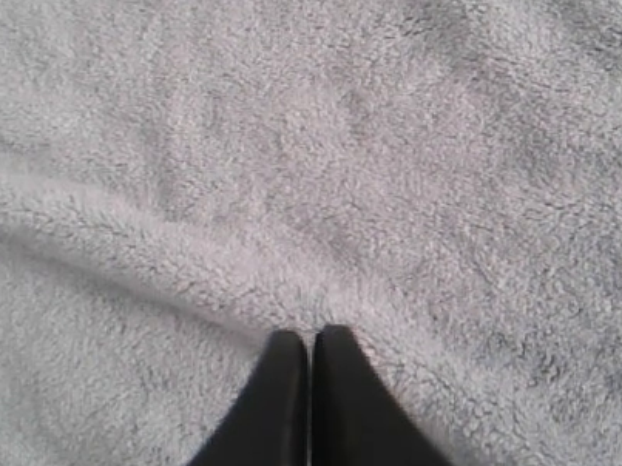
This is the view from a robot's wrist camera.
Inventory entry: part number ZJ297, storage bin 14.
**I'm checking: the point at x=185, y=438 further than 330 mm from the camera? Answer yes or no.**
No

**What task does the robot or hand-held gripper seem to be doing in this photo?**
It seems to be handling or approaching a piece of soft cloth.

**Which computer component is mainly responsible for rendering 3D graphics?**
The graphics card (GPU)

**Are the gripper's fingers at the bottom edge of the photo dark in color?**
Yes, the gripper's fingers are dark.

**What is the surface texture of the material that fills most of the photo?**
Fuzzy and plush

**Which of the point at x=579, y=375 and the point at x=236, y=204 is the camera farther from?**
point at x=236, y=204

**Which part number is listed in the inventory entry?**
The part number listed is ZJ297.

